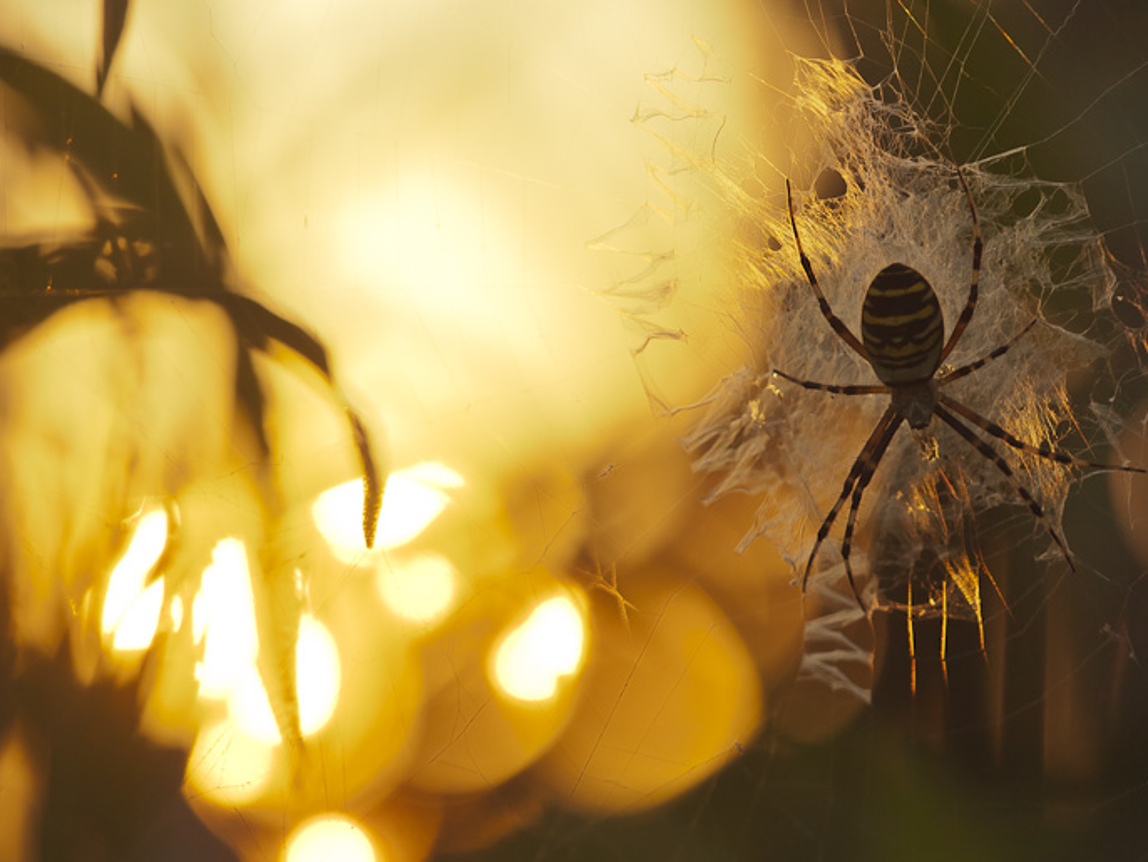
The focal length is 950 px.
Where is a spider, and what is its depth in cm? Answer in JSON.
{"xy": [917, 379], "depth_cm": 9.1}
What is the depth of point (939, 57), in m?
0.080
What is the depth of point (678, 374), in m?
0.089
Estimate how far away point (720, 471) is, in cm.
9.2
